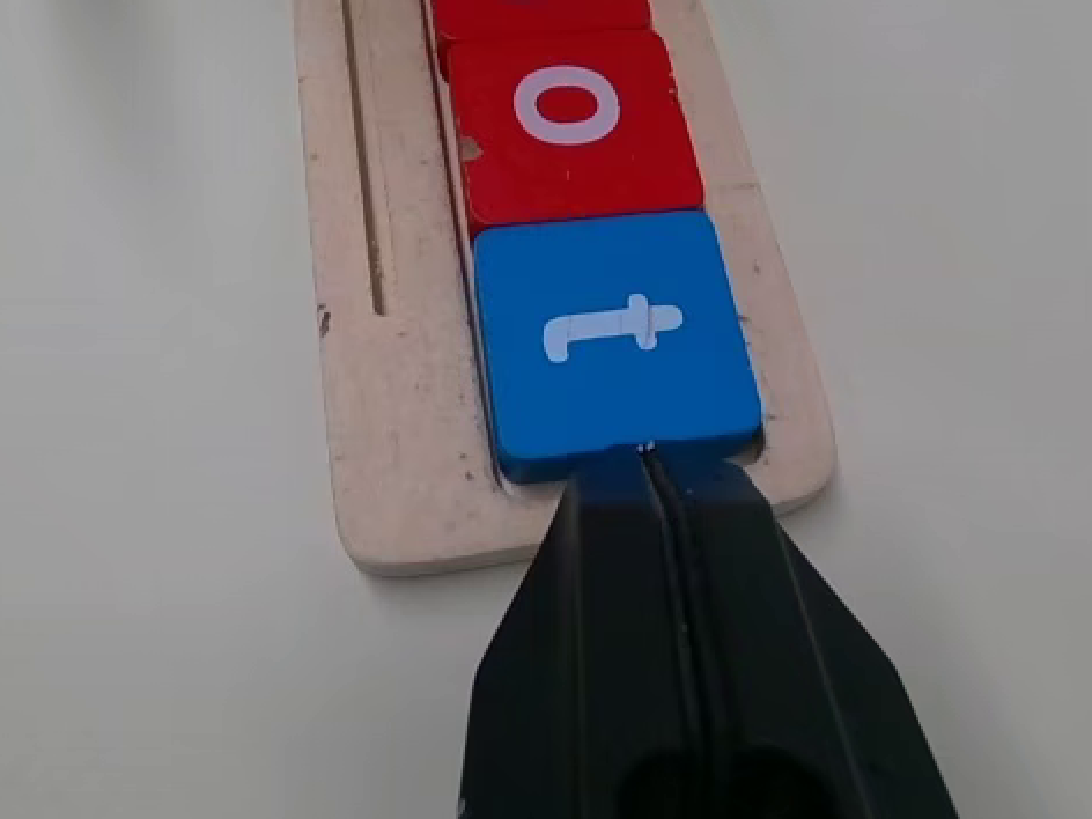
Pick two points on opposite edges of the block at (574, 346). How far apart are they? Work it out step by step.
Real span ≈ 3.1 cm
Endpoints: (485, 359), (739, 323)
Apparent span = √((739 - 485)² + (359 - 323)²) = 257 px
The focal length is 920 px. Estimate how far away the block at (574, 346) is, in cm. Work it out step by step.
Depth = focal length × real span / apparent span = 920 × 3.1 / 257 = 11.1 cm
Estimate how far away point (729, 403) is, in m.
0.105
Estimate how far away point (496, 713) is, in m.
0.067
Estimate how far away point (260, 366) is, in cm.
11.5
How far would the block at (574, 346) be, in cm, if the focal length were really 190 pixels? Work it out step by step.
Depth = focal length × real span / apparent span = 190 × 3.1 / 257 = 2.3 cm
